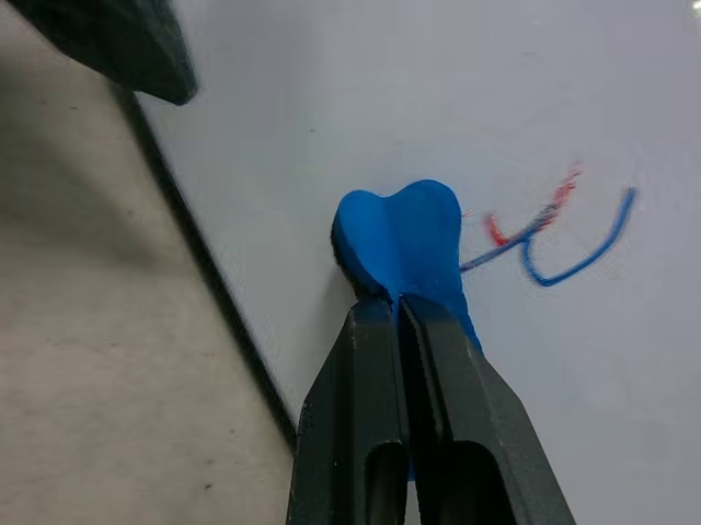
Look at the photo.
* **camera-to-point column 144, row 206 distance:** 147 mm
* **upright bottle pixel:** no upright bottle visible
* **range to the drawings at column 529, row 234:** 118 mm
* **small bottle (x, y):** not in frame
